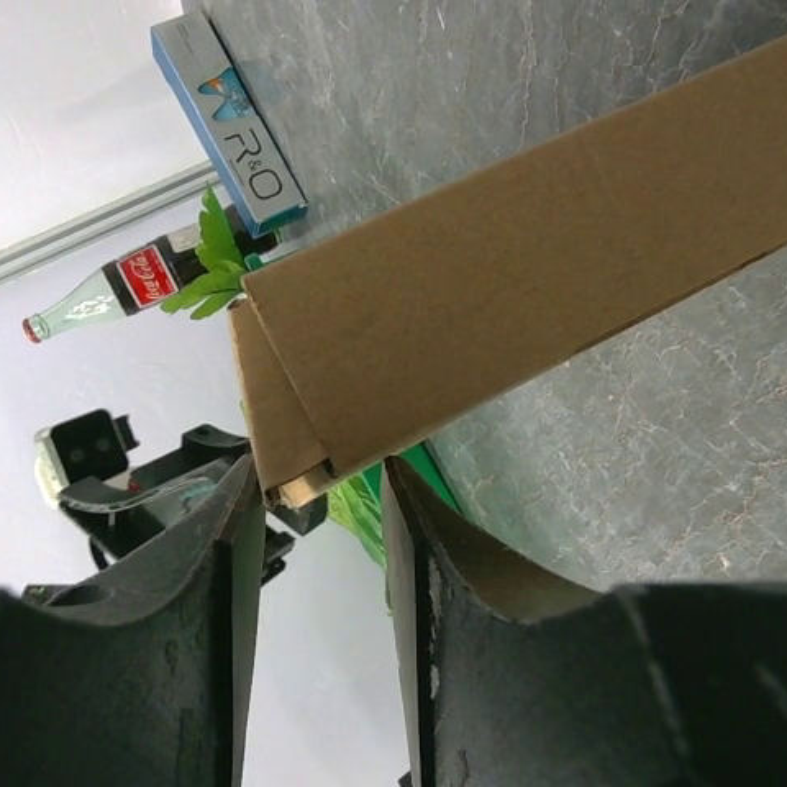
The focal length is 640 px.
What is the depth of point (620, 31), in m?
0.170
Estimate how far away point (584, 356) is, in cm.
26.2
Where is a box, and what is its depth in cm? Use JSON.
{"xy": [381, 332], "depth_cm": 10.2}
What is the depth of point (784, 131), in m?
0.110
